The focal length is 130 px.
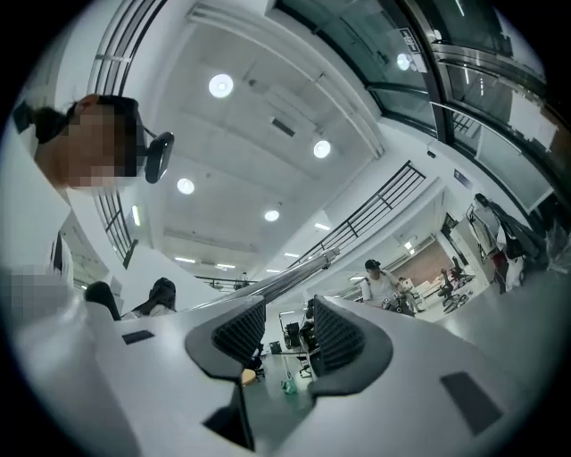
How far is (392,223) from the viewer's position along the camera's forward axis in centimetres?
305.5

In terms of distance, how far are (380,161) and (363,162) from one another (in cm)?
59.2

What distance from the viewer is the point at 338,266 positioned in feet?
13.298

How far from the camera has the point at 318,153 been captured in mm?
3626

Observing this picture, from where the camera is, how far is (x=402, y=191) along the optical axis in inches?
120.44

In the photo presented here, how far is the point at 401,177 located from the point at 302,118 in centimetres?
329.3

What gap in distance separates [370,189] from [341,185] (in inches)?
44.62

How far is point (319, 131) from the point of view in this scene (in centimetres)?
345.9

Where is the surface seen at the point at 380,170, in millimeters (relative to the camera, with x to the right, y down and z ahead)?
(3004, -2024, 3736)

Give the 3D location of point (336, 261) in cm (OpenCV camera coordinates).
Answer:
(151.1, 98.0, 412.1)

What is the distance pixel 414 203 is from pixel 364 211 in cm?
150.9

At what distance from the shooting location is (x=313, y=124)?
3.264m

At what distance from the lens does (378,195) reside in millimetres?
3638

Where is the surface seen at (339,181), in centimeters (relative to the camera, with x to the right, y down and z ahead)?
(190.0, -188.7, 478.4)

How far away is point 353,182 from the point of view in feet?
14.792

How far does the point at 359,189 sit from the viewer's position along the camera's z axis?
167.18 inches

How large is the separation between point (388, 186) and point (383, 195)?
366 millimetres
